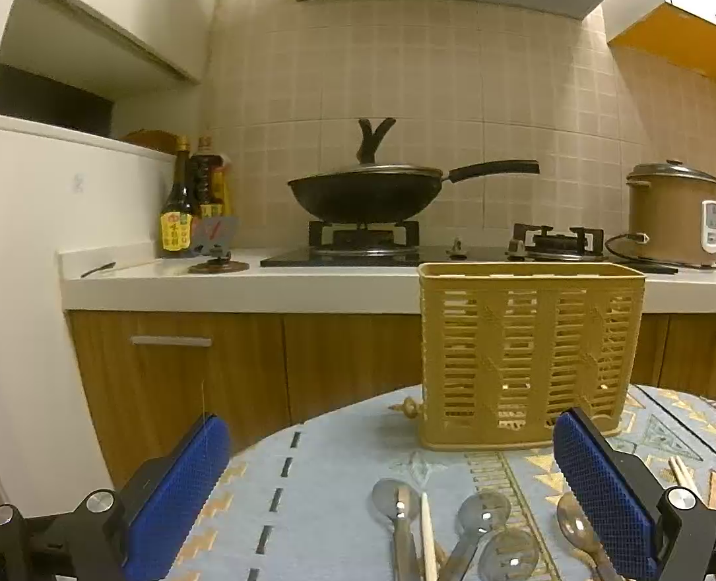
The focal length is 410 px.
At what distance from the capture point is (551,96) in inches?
38.63

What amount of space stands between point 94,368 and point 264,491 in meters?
0.489

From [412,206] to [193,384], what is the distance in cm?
49.7

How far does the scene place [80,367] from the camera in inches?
22.66

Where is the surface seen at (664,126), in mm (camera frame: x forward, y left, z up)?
(952, -968, 543)

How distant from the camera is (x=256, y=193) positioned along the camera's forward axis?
109.0cm

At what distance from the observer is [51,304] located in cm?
51.9

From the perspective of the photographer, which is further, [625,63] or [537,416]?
[625,63]

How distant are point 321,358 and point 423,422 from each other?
0.245 m

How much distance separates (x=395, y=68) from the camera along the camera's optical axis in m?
1.007

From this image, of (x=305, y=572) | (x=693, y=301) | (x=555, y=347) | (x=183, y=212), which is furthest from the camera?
(x=183, y=212)

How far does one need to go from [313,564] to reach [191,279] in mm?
422

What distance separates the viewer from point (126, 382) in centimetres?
57.2

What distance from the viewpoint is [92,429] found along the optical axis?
0.596 metres

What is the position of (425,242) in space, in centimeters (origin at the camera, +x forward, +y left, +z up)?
(107.9, -18.2, 13.0)

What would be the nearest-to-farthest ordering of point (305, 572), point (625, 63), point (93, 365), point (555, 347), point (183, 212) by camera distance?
point (305, 572)
point (555, 347)
point (93, 365)
point (183, 212)
point (625, 63)

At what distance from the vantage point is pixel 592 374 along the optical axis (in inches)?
10.95

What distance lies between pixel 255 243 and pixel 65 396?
0.682 m

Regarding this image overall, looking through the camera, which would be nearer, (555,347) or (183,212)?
(555,347)

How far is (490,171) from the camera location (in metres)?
0.676

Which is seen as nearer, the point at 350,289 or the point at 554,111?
the point at 350,289

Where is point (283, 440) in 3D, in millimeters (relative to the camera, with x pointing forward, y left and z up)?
(333, 66, -130)

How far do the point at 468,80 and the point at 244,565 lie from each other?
115.8 centimetres
